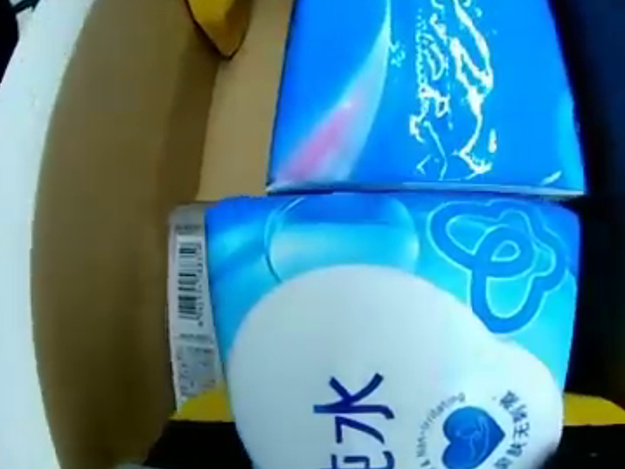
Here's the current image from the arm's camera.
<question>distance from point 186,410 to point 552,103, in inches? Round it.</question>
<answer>approx. 5 in</answer>
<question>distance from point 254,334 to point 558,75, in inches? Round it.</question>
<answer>approx. 4 in</answer>
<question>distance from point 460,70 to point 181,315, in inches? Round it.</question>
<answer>approx. 5 in</answer>
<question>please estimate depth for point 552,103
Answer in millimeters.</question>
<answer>approx. 88 mm</answer>
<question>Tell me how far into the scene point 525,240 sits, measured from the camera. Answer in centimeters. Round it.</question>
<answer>approx. 7 cm</answer>
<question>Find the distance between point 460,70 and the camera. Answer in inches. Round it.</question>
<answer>approx. 4 in</answer>
